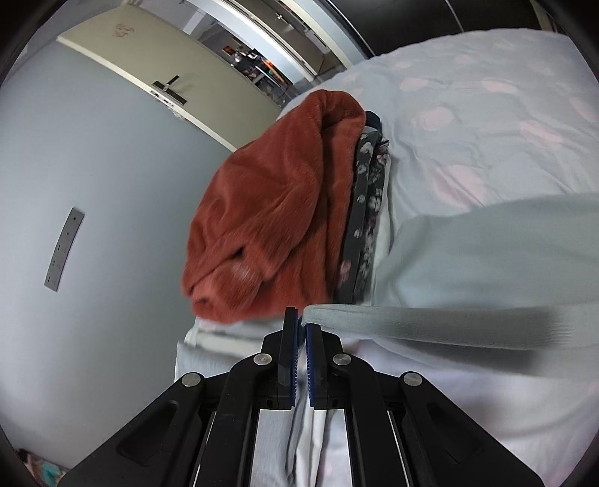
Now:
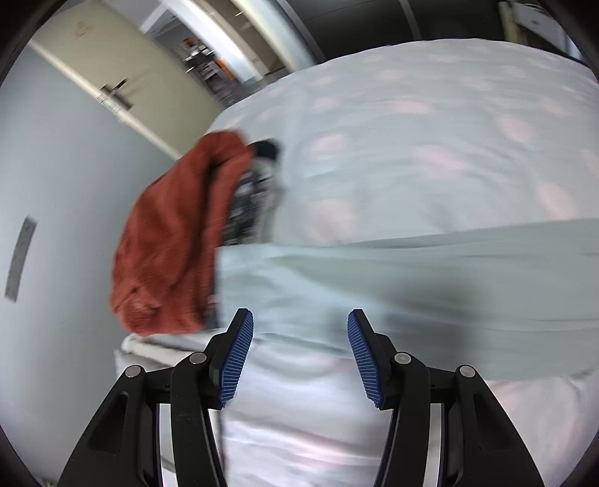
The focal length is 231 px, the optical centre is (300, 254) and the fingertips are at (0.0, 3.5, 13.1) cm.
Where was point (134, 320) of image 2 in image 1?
[234, 294]
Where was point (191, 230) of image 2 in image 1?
[318, 180]
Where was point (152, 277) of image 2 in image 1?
[269, 232]
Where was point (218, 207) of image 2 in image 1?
[343, 162]
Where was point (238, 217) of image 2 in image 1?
[366, 175]
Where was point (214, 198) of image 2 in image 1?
[336, 153]
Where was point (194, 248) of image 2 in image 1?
[319, 204]
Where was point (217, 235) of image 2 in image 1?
[347, 191]
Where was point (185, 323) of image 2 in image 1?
[307, 298]
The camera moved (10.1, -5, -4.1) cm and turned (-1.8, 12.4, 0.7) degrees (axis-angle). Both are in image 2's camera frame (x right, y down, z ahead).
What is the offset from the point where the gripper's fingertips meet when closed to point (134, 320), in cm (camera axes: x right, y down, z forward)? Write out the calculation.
In image 1: (234, 294)
Lens distortion: too large to triangulate
Depth ~ 23.0 cm
Right of the camera ~ -21.1 cm
Down from the camera ~ 8.4 cm
Offset = (right, down, depth) - fingertips = (-21.1, 8.4, 23.0) - (0.0, 3.5, 13.1) = (-21.1, 4.9, 9.9) cm
Would closing now pinch that exact spot? no
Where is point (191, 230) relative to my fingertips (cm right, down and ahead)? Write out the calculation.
In image 1: (318, 180)
Lens distortion: too large to triangulate
Depth ~ 25.5 cm
Right of the camera ~ -13.1 cm
Down from the camera ~ -2.9 cm
Offset = (right, down, depth) - fingertips = (-13.1, -2.9, 25.5) - (0.0, 3.5, 13.1) = (-13.1, -6.4, 12.4) cm
Would closing now pinch that exact spot? no
